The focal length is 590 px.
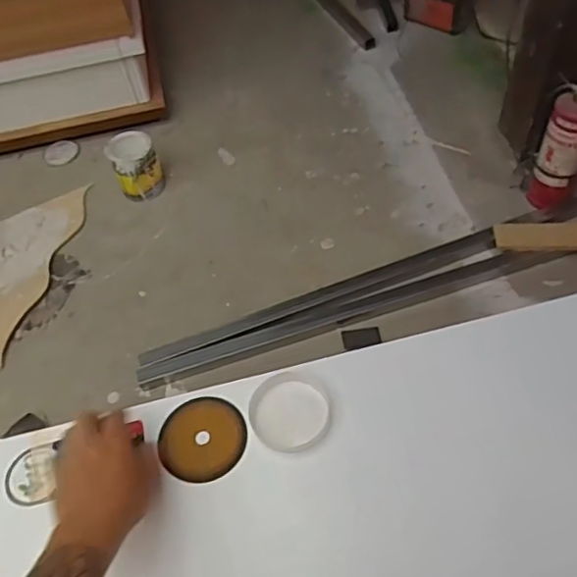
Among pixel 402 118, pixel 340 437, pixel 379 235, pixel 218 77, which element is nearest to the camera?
pixel 340 437

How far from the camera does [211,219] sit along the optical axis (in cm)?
202.3

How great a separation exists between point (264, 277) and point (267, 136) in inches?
25.96

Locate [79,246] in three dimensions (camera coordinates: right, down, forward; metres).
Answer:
(-0.735, -0.147, 2.062)

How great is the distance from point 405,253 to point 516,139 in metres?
0.515

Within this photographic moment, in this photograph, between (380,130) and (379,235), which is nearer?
(379,235)

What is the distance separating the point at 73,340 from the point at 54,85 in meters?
1.110

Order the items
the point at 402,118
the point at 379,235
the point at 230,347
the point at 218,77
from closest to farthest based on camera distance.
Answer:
the point at 230,347 → the point at 379,235 → the point at 402,118 → the point at 218,77

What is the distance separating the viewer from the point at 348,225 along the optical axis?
1.984 metres

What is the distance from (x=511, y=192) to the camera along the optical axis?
6.535 ft

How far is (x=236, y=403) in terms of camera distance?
685 millimetres

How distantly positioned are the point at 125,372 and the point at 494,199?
131.8 cm

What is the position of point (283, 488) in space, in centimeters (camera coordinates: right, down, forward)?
(-0.6, 21.4, 62.7)

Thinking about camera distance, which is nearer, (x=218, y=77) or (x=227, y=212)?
(x=227, y=212)

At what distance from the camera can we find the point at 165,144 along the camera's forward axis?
2.296 metres

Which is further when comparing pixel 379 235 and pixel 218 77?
pixel 218 77

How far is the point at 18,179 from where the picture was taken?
2.308 metres

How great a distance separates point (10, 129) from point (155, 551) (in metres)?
2.204

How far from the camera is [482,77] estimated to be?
89.74 inches

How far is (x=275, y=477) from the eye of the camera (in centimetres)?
63.2

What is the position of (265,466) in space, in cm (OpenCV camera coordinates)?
(-2.5, 19.4, 63.7)

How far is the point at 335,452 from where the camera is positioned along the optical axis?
65.0 centimetres

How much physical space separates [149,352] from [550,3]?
149.9cm
